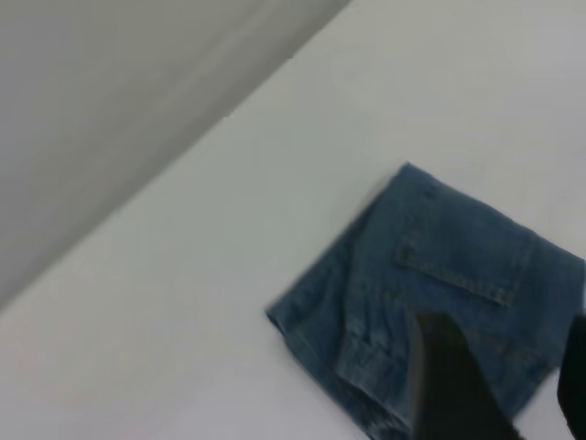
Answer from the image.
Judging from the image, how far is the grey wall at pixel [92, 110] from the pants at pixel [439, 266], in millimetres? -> Somewhere around 442 millimetres.
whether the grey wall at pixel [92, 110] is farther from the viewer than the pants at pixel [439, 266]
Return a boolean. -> True
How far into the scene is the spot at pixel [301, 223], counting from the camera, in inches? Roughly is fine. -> Around 26 inches.
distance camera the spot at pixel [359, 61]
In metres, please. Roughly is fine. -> Roughly 0.79 metres from the viewpoint.
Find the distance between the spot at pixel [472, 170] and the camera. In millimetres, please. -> Somewhere near 674 millimetres.
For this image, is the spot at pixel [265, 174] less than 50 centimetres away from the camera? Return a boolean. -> False
